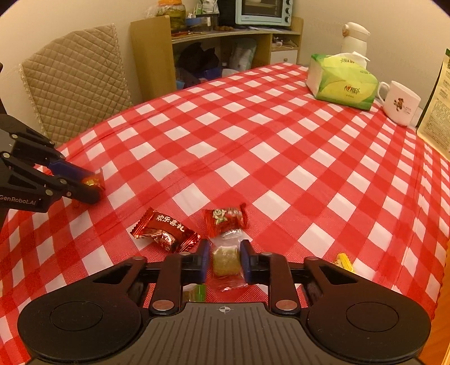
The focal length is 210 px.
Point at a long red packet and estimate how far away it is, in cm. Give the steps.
Position in the image: (166, 233)
Opposite edges: (160, 246), (173, 218)
Size in pixels = sqrt((173 - 160)**2 + (246 - 218)**2) = 31 px
Physical size ~ 2.6 cm
Depth = focal length * physical size / size in pixels = 210 * 2.6 / 31 = 17.6 cm
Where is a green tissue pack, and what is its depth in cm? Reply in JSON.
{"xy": [342, 84], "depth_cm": 32.0}
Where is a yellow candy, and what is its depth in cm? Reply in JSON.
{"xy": [344, 261], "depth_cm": 15.6}
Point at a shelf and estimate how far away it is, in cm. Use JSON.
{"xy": [219, 47], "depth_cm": 108.1}
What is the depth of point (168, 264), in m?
0.08
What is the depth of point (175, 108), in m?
0.33
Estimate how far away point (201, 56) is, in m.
0.98
